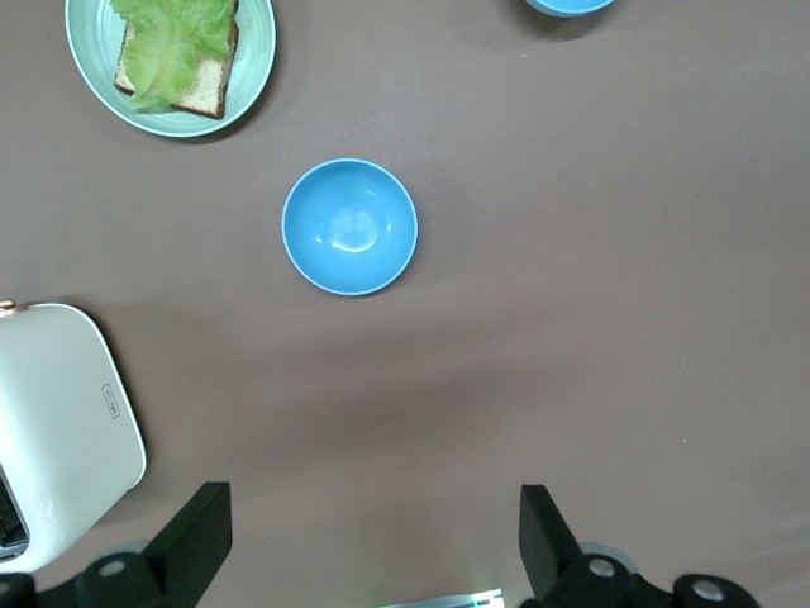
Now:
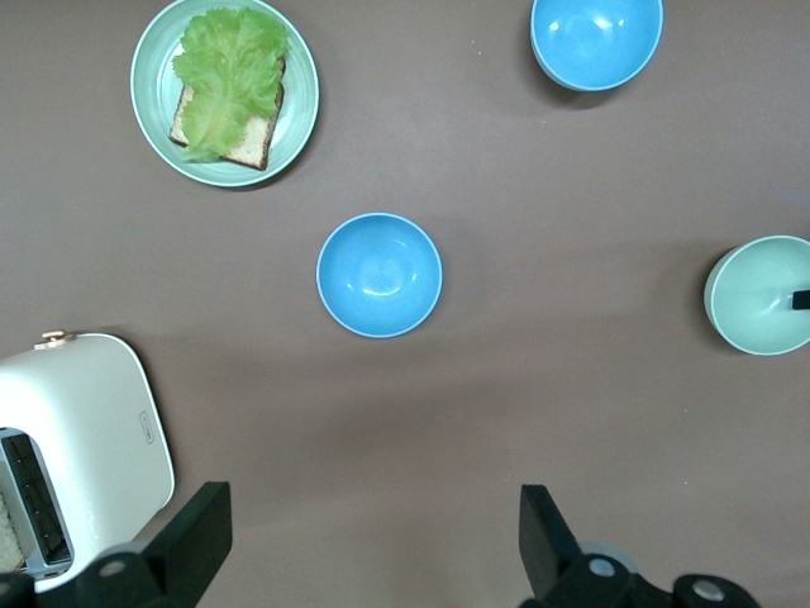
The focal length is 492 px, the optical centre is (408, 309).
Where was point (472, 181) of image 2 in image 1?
[448, 124]
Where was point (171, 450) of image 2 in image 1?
[140, 424]
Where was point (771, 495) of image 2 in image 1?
[773, 450]
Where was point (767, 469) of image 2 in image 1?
[769, 422]
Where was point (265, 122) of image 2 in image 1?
[218, 64]
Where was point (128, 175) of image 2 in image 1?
[74, 130]
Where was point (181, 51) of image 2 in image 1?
out of view
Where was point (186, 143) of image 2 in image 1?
[133, 90]
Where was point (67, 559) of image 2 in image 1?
[23, 540]
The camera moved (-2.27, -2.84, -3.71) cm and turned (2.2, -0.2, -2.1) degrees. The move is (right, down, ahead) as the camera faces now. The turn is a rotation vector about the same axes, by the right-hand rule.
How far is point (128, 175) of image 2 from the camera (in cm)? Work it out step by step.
Match in image 1: (74, 130)
Lens distortion: small
Corrected for the turn = (74, 130) rotated by (-2.2, 0.2, 2.1) degrees = (87, 140)
Parallax in x = 87 - 128 = -41 px
Pixels from centre = 87 - 408 = -321 px
Depth = (focal length * move right - pixels from centre * move ahead) / parallax = (492 * (-2.27) - (-321) * (-3.71)) / (-41) = (-1116.84 - 1190.91) / (-41) = -2307.75 / (-41) = 56.3 cm
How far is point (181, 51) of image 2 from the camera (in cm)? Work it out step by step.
Match in image 1: out of view, so can't triangulate
Depth by eye ≈ 52.7 cm
